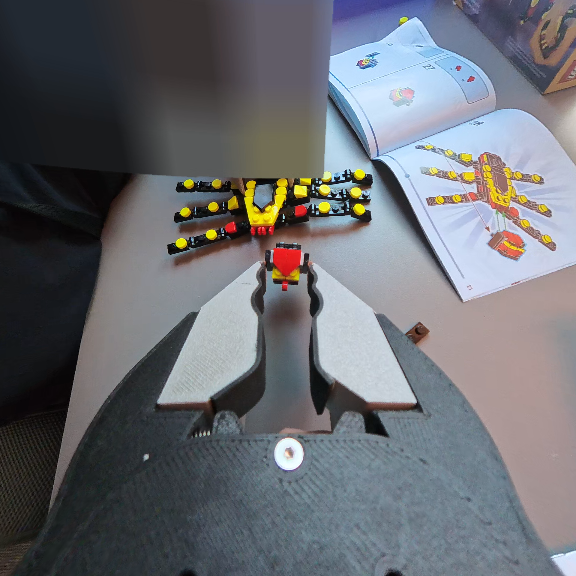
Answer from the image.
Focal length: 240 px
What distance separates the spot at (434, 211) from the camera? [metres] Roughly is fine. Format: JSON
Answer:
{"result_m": 0.16}
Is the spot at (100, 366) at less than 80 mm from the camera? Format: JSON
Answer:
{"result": false}
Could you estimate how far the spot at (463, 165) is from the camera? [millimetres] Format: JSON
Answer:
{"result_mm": 167}
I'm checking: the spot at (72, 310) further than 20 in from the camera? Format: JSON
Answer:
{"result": false}
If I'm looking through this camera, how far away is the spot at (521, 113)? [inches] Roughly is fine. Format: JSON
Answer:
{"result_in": 7}
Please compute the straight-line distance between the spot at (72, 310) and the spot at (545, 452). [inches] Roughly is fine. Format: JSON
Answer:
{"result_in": 12}
